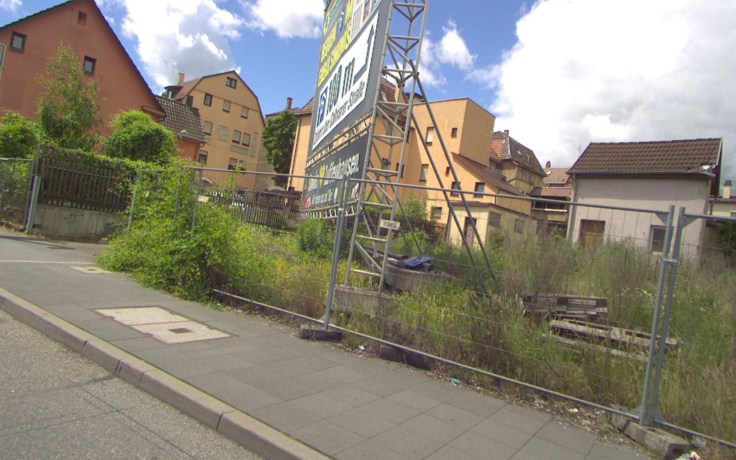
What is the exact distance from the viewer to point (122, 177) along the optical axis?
47.9ft

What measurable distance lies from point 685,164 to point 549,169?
5597 cm

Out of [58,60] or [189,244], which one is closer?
[189,244]

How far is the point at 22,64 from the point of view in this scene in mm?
23477

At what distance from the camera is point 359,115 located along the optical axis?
8.02 m

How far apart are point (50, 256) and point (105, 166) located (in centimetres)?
562

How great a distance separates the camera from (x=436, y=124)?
22.8ft

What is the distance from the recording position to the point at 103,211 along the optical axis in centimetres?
1432

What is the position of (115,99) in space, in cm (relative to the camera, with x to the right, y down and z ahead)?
(-1408, -700, 2640)

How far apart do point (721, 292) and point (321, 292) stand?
8231mm

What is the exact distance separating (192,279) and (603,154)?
18.0 meters

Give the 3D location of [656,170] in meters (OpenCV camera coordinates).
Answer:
(10.63, -2.12, 17.01)

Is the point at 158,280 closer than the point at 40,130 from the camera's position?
Yes

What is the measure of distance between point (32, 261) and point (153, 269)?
2724 millimetres

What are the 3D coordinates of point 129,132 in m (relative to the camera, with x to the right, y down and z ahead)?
(-9.19, -3.63, 18.20)

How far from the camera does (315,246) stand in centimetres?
887

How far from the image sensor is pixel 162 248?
7816mm

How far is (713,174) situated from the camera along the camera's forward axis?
54.2ft

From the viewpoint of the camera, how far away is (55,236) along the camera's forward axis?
43.2ft

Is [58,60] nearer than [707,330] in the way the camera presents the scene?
No

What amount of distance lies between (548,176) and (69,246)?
2644 inches

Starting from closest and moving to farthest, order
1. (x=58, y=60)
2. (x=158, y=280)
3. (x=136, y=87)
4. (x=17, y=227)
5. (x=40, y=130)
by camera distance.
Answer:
(x=158, y=280), (x=17, y=227), (x=40, y=130), (x=58, y=60), (x=136, y=87)

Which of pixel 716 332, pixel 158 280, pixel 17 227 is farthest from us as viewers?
pixel 17 227
